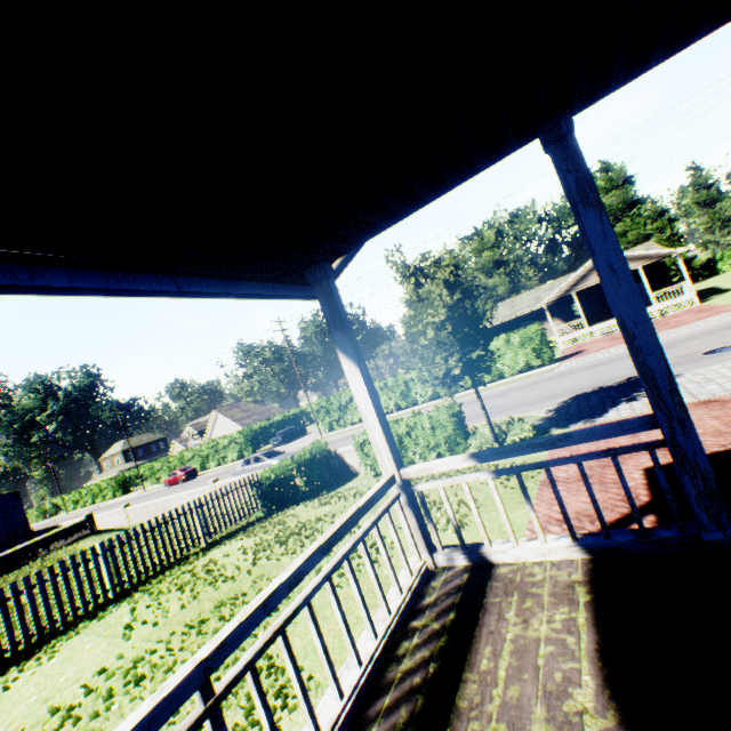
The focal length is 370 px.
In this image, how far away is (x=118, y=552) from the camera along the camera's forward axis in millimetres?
15195

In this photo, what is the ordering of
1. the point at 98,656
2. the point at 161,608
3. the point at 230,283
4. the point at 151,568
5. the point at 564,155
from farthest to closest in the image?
the point at 151,568 → the point at 161,608 → the point at 98,656 → the point at 230,283 → the point at 564,155

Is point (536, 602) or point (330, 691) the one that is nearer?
point (330, 691)

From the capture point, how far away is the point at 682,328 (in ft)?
68.3

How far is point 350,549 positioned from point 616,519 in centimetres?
420

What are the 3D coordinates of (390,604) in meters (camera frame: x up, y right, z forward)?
(-2.18, 0.22, 3.33)

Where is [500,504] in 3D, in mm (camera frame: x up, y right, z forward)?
(-1332, 1299, 3508)

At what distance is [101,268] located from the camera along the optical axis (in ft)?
8.39

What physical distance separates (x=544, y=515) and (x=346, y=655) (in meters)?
3.68

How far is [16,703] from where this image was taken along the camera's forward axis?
491 cm

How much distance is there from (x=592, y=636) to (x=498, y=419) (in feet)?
44.7

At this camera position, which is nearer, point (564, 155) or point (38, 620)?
point (564, 155)

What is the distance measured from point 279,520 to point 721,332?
20.2 metres

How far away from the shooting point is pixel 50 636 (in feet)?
22.1

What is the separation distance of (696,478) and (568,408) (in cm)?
1181

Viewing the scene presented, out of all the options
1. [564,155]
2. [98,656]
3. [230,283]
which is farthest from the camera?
[98,656]

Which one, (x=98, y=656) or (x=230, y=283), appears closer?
(x=230, y=283)

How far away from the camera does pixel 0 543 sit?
2577 cm

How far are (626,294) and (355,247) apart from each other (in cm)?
249

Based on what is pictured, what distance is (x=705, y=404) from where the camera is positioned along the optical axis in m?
9.17

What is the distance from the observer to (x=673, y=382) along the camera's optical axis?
8.84 ft

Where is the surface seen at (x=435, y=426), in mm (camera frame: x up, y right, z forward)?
(-2056, 2363, 12297)

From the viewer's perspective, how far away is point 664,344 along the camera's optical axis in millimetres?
18562
